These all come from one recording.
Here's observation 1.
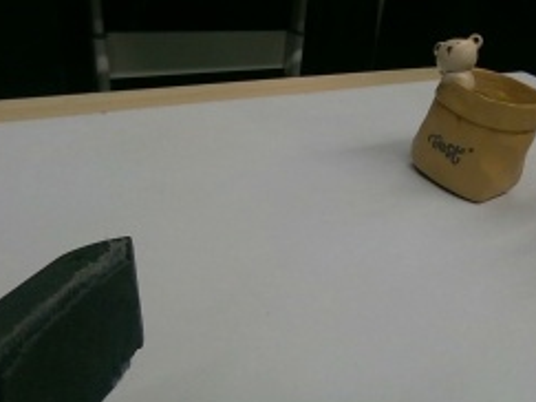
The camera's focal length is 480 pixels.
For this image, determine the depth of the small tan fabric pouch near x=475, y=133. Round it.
Its depth is about 12 inches.
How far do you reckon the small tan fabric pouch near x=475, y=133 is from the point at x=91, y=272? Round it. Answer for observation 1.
Just about 12 inches.
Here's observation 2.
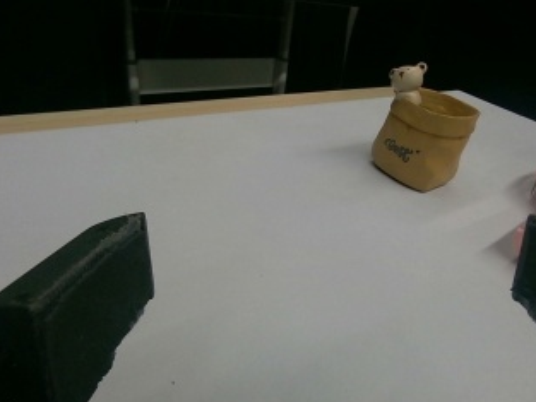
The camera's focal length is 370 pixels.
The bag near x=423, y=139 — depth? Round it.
It's about 13 inches away.
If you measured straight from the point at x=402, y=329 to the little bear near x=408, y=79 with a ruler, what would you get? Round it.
Estimated: 9 inches.
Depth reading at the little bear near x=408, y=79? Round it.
Depth: 13 inches.
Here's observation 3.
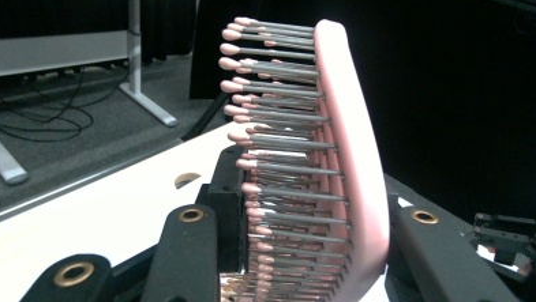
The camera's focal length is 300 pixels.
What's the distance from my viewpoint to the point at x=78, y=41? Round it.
Roughly 56 inches from the viewpoint.
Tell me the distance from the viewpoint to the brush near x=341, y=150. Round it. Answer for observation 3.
The brush near x=341, y=150 sits about 3 inches away.
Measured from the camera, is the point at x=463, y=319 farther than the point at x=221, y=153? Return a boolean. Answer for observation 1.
False
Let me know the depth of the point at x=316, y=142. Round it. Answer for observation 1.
Approximately 16 inches.
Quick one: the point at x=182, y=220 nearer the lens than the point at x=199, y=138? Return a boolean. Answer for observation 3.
True
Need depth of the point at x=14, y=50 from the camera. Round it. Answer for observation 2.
About 45 inches.
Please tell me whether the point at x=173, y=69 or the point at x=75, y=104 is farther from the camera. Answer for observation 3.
The point at x=173, y=69.
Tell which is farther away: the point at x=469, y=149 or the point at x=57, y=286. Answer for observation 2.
It would be the point at x=469, y=149.
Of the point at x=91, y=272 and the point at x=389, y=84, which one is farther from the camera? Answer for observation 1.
That would be the point at x=389, y=84.
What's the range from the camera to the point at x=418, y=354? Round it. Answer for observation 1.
Its depth is about 8 inches.
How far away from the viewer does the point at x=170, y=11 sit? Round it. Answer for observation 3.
About 77 inches.
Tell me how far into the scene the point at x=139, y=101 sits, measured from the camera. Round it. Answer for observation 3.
67 inches.
